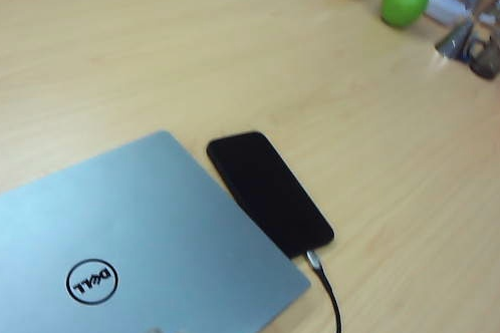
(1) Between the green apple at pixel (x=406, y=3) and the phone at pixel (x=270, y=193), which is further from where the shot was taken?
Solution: I think the green apple.
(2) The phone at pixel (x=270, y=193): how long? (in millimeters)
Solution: 162 millimeters, roughly.
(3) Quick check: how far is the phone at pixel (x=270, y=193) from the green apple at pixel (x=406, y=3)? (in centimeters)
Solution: roughly 54.1 centimeters
